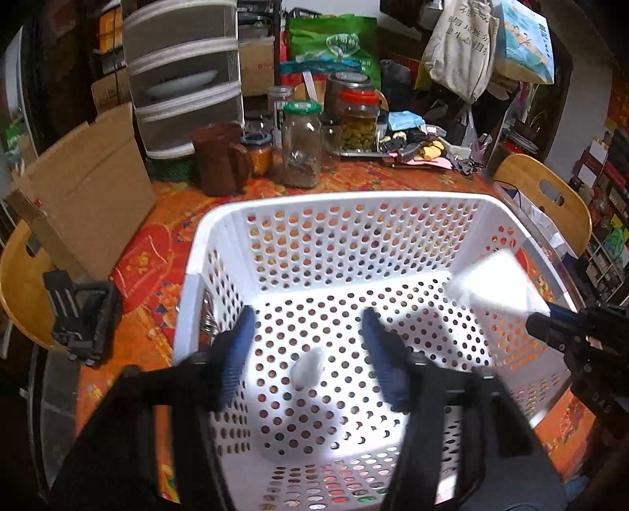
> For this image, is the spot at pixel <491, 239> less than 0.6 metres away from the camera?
Yep.
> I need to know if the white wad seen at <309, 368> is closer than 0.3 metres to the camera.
Yep.
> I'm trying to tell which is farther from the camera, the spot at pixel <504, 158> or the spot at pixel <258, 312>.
The spot at pixel <504, 158> is further away.
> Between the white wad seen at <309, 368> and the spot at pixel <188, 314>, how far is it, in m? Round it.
Roughly 0.13 metres in a straight line.
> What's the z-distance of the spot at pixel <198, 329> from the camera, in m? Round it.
Approximately 0.12 metres.
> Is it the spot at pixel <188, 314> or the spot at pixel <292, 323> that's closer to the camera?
the spot at pixel <188, 314>
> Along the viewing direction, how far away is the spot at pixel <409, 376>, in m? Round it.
It's roughly 0.07 metres from the lens.
